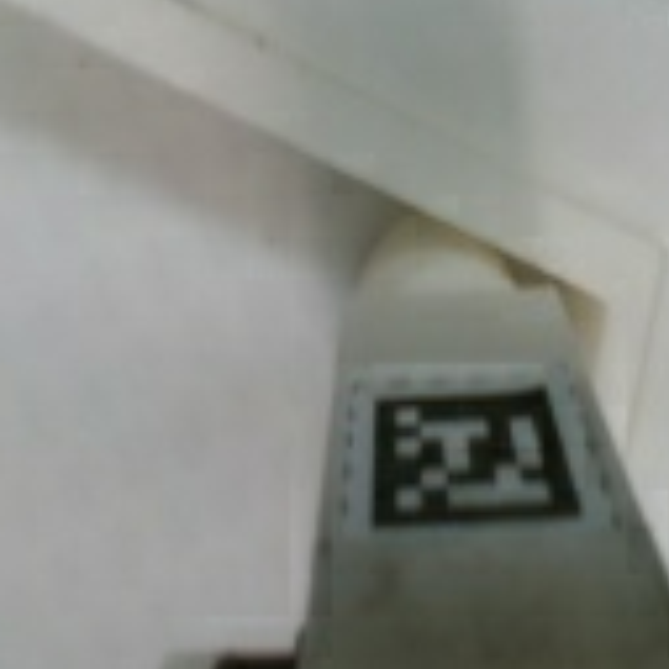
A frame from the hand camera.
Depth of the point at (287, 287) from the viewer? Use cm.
14.9
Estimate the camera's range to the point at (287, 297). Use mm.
149
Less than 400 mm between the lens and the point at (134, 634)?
Yes.
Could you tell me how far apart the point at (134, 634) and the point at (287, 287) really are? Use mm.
47
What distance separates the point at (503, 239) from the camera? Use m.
0.120
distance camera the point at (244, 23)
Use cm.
11.7
